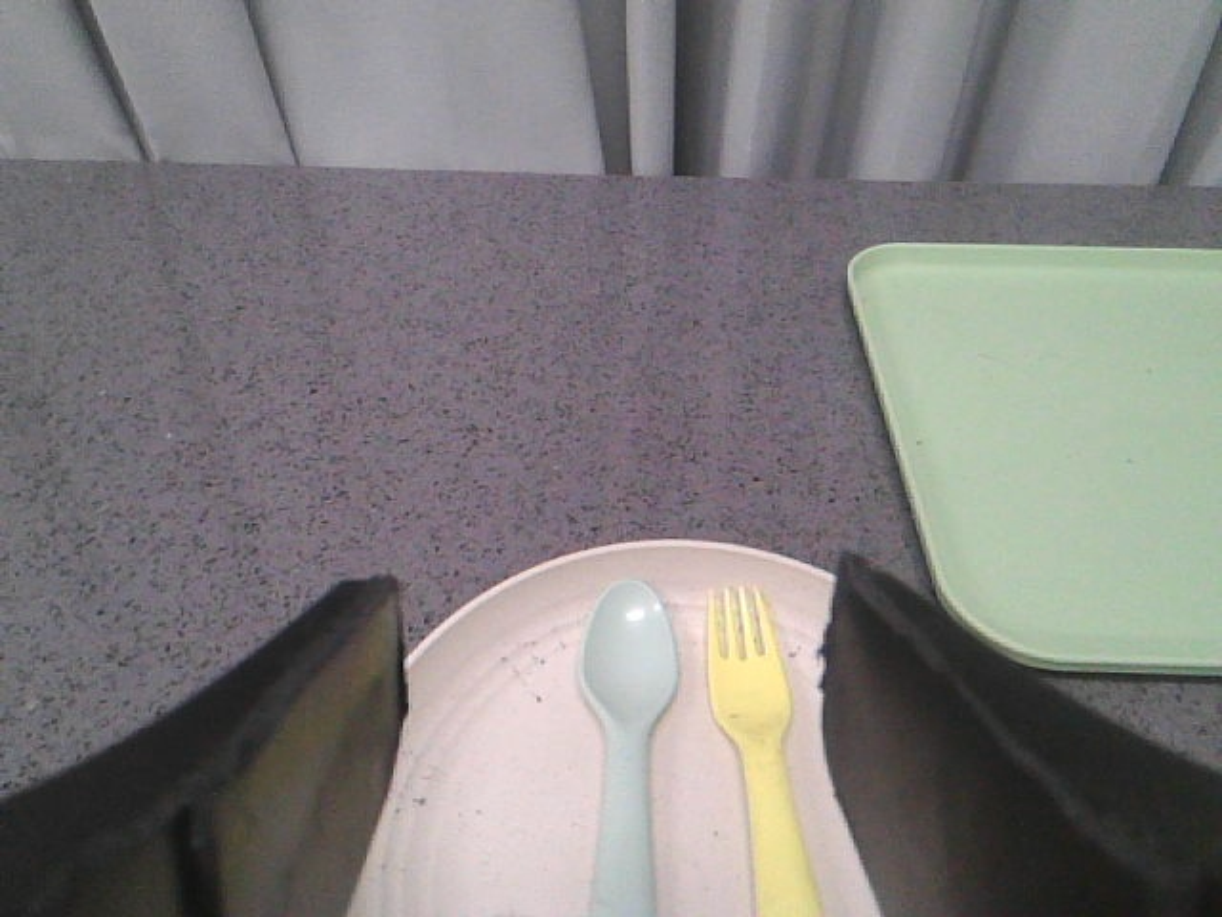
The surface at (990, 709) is 20.6 centimetres above the work surface.
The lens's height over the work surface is 27.7 centimetres.
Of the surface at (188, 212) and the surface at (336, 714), the surface at (336, 714) is higher.
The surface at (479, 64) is 6.6 centimetres above the work surface.
